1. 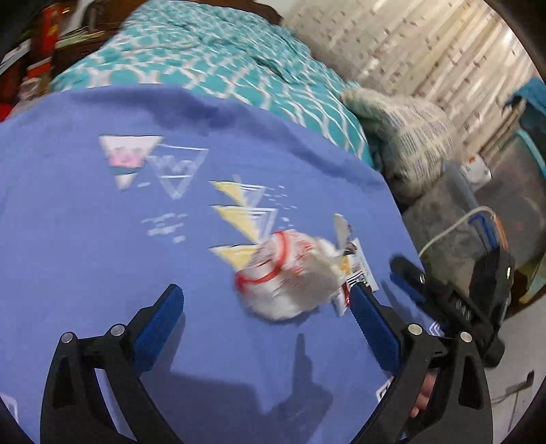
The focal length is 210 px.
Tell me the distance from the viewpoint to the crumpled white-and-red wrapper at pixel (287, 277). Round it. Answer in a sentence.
The distance between the lens and the crumpled white-and-red wrapper at pixel (287, 277) is 15 cm.
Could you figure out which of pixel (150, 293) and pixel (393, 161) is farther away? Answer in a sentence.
Between pixel (150, 293) and pixel (393, 161), the more distant from the lens is pixel (393, 161).
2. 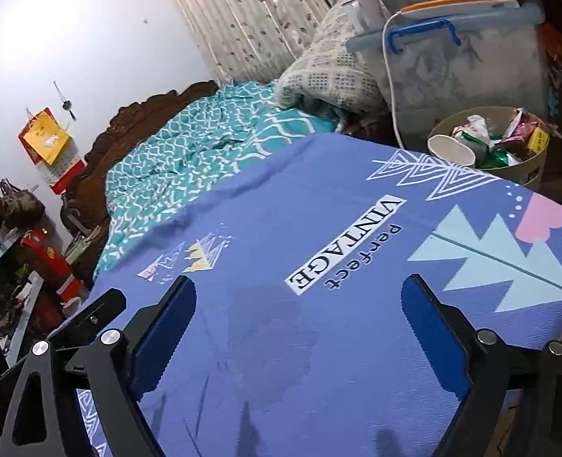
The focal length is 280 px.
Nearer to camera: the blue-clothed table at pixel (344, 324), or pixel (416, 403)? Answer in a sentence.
Weighing the blue-clothed table at pixel (344, 324) against pixel (416, 403) for camera distance, the nearer is pixel (416, 403).
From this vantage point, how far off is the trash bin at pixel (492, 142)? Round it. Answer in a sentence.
The trash bin at pixel (492, 142) appears at a camera distance of 33 cm.
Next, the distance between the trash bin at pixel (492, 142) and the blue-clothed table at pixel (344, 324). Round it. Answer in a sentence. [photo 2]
The 3D distance between the trash bin at pixel (492, 142) and the blue-clothed table at pixel (344, 324) comes to 35 cm.
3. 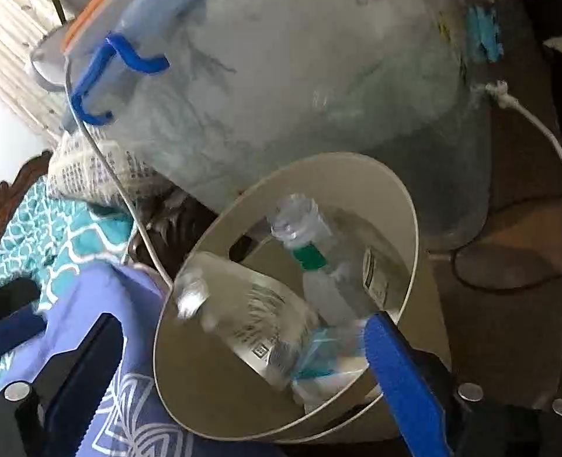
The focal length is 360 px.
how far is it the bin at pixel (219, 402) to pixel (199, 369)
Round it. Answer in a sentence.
The actual distance between the bin at pixel (219, 402) and pixel (199, 369) is close to 3 cm.
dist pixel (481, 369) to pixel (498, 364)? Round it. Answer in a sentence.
As the crow flies, pixel (481, 369) to pixel (498, 364) is 2 cm.
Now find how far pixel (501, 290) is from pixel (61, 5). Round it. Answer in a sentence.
The segment joining pixel (61, 5) and pixel (501, 290) has a length of 60 cm.
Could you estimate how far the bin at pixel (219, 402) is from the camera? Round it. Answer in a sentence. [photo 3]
The image puts the bin at pixel (219, 402) at a depth of 25 cm.
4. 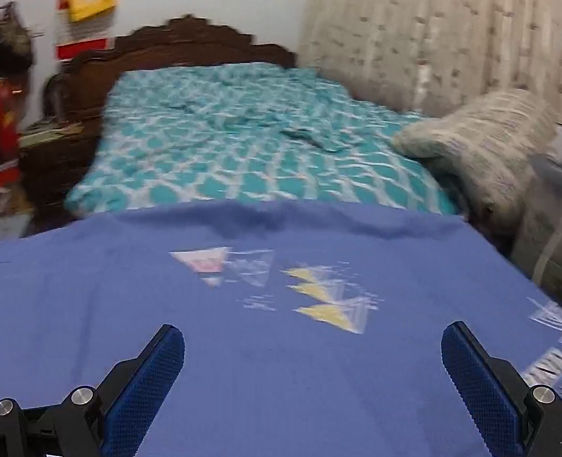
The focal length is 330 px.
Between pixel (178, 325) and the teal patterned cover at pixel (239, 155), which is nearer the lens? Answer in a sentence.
In the depth comparison of the teal patterned cover at pixel (239, 155) and pixel (178, 325), the closer one is pixel (178, 325).
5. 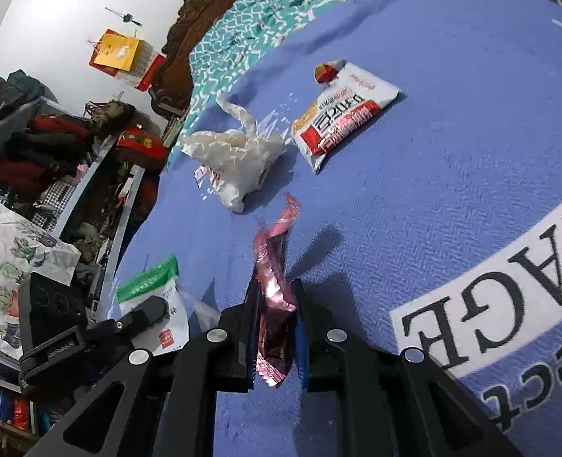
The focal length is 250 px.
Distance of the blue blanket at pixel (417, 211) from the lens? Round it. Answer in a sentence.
Looking through the camera, the blue blanket at pixel (417, 211) is about 10 cm away.
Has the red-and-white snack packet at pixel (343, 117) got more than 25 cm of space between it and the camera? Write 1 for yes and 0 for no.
0
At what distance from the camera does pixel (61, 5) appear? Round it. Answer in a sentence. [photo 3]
The camera sees pixel (61, 5) at a depth of 32 cm.
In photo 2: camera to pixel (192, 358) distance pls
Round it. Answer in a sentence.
The range from the camera to pixel (192, 358) is 29 cm.
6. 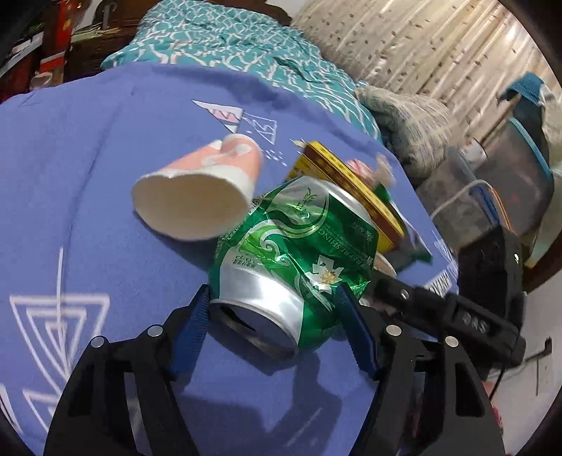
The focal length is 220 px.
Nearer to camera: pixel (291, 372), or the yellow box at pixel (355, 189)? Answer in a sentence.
Depth-wise, of pixel (291, 372) and the yellow box at pixel (355, 189), the nearer is pixel (291, 372).
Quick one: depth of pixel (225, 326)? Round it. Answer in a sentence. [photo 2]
From the lens, pixel (225, 326) is about 31 cm away.
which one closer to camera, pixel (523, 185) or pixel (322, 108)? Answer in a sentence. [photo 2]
Of pixel (523, 185) and pixel (322, 108), the one in front from the camera's view is pixel (523, 185).
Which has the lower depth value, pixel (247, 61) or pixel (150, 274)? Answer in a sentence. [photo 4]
Comparing pixel (247, 61) and pixel (150, 274), the smaller distance from the camera belongs to pixel (150, 274).
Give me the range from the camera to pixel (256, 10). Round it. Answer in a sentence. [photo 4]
Pixel (256, 10) sits 197 cm from the camera.
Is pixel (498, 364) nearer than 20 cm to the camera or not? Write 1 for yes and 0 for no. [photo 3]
0
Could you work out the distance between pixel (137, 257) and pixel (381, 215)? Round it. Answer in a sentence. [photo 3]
The distance of pixel (137, 257) from pixel (381, 215) is about 41 cm.
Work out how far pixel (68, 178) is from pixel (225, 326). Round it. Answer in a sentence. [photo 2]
The 3D distance between pixel (68, 178) and pixel (225, 326) comes to 235 cm.
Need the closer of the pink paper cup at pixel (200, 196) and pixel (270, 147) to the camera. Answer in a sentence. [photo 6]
Out of the pink paper cup at pixel (200, 196) and pixel (270, 147), closest to the camera is the pink paper cup at pixel (200, 196).
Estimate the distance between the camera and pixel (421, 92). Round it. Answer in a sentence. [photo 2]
The range from the camera to pixel (421, 92) is 51 cm.
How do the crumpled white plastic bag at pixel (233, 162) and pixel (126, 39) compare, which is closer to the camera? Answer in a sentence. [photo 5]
Looking at the crumpled white plastic bag at pixel (233, 162) and pixel (126, 39), the camera sits closer to the crumpled white plastic bag at pixel (233, 162).
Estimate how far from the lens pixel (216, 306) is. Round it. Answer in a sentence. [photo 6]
Measured from the camera, pixel (216, 306) is 11 cm away.
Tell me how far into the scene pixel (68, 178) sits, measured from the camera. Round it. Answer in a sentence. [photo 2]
Along the camera's viewing axis, pixel (68, 178) is 183 cm out.
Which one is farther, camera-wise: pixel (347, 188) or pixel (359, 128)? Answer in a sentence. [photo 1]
Of pixel (347, 188) and pixel (359, 128), the more distant from the viewpoint is pixel (359, 128).
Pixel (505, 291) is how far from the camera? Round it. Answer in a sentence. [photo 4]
Seen from the camera, pixel (505, 291) lies at a depth of 41 cm.
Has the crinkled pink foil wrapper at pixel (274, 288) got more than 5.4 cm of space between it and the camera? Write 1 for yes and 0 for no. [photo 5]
1
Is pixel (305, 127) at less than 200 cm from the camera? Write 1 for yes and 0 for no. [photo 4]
1
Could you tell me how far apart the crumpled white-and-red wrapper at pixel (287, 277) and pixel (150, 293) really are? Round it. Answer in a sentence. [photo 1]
The crumpled white-and-red wrapper at pixel (287, 277) and pixel (150, 293) sit about 10 cm from each other.
